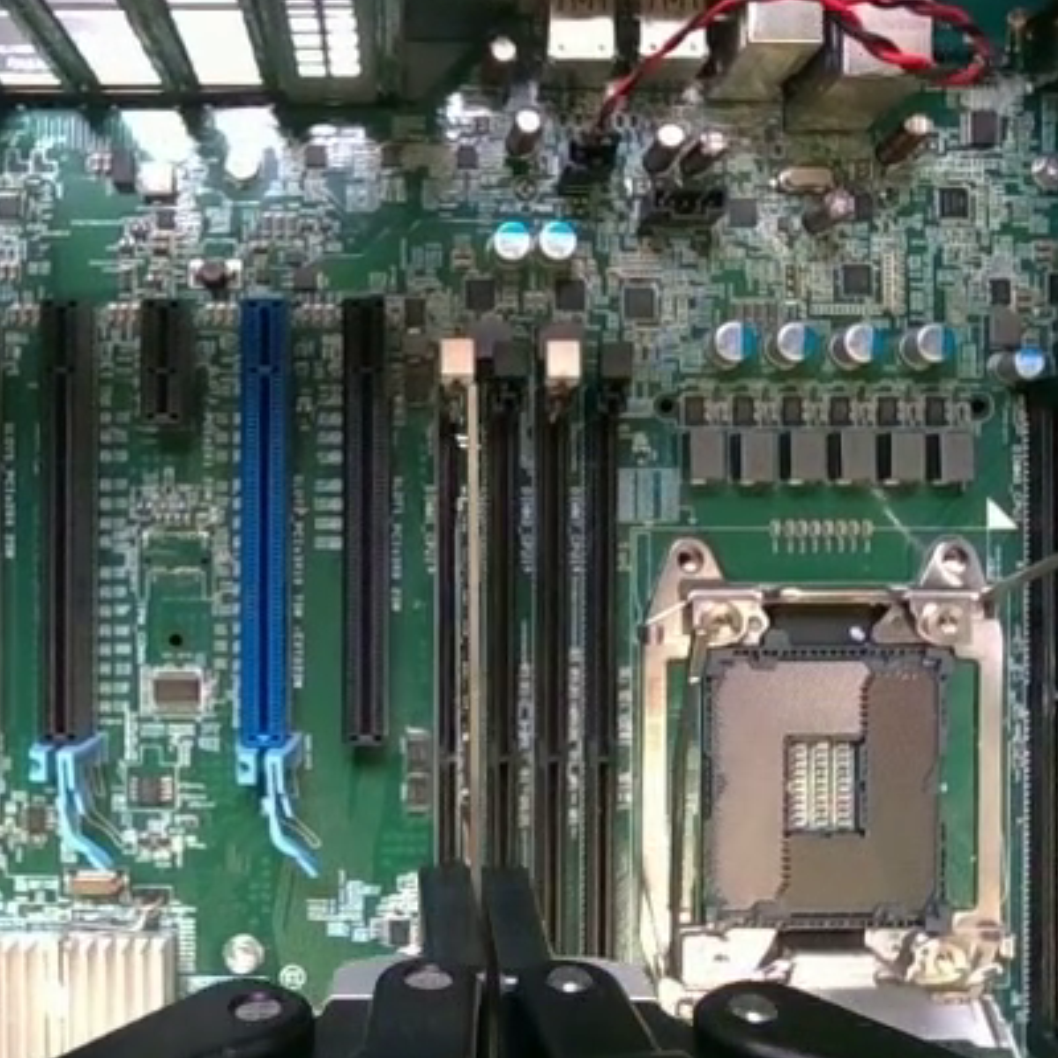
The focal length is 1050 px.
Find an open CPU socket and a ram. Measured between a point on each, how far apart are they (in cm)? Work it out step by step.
Open CPU socket: at (823, 776), depth ≈ 21.7 cm
Ram: at (469, 630), depth ≈ 21.2 cm
Difference in the image plane ≈ 8.1 cm
Depth difference = 21.7 - 21.2 = 0.5 cm
Straight-line distance = √(difference in the image plane² + depth difference²) = √(8.1² + 0.5²) = 8.1 cm
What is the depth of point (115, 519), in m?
0.218
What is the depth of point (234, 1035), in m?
0.088
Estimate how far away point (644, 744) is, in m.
0.217
